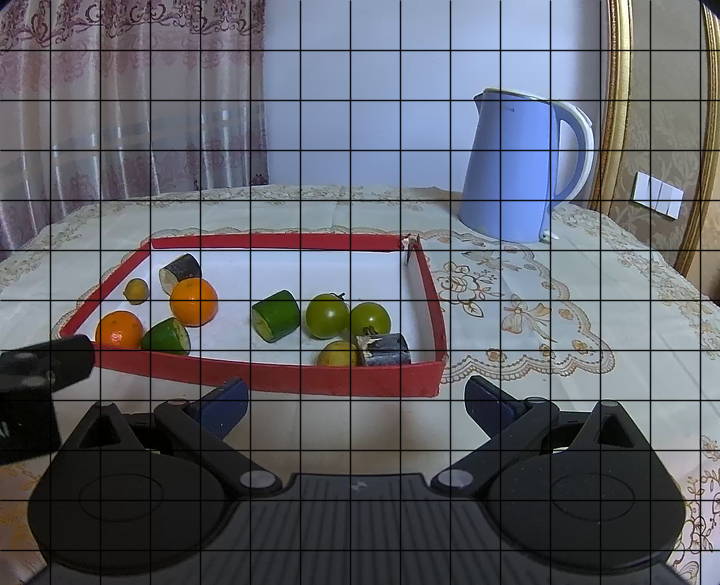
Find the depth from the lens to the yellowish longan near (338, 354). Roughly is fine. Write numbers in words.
Twenty-one centimetres
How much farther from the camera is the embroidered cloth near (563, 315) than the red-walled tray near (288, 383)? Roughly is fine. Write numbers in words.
Ten centimetres
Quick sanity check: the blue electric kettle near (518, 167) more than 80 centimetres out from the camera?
No
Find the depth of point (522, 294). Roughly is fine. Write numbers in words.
Thirty-three centimetres
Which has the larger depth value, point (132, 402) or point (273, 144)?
Point (273, 144)
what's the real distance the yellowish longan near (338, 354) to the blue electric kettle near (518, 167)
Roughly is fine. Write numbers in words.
Thirty-eight centimetres
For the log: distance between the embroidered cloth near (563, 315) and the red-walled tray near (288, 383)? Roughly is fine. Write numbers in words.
Twenty-eight centimetres
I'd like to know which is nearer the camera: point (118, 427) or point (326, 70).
Point (118, 427)
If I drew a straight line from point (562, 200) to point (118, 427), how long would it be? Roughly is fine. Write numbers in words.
Fifty-three centimetres
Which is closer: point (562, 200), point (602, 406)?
Point (602, 406)
